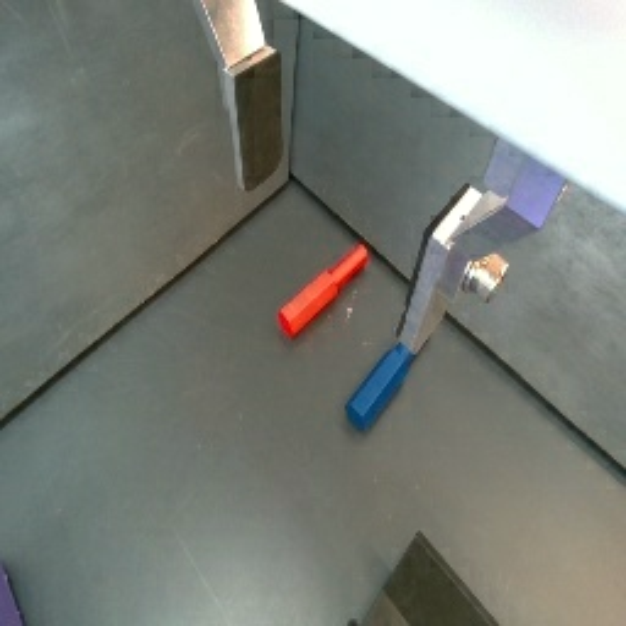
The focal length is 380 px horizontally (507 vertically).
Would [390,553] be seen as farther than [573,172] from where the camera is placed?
Yes

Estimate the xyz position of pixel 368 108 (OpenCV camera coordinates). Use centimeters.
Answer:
(6.4, -15.8, 38.9)

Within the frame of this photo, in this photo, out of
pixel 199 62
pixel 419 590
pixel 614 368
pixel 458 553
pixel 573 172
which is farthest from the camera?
pixel 199 62

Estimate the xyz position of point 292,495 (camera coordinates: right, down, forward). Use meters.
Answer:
(-0.010, 0.100, 0.284)

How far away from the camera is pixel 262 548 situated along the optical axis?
0.268 metres

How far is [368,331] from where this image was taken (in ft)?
1.146

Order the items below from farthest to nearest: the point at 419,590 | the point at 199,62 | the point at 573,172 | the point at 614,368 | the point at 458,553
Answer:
the point at 199,62 > the point at 614,368 > the point at 458,553 > the point at 419,590 > the point at 573,172

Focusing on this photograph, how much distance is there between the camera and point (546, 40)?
0.062 m

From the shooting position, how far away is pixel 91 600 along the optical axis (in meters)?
0.253

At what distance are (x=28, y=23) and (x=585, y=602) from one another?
516 mm

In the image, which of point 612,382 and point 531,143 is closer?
point 531,143

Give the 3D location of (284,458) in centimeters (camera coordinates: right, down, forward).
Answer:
(-1.6, 8.3, 29.7)

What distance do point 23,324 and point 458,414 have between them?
360 millimetres

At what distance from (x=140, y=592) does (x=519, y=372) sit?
0.315 meters

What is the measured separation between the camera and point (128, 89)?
1.115 ft

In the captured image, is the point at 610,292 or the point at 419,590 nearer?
the point at 419,590

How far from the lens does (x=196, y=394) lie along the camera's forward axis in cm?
32.2

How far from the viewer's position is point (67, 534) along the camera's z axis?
0.272 meters

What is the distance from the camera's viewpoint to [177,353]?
0.340 meters

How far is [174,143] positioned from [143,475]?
0.227 meters

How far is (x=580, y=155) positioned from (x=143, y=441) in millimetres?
313

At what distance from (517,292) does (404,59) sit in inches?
11.51

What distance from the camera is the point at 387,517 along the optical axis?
0.277 meters
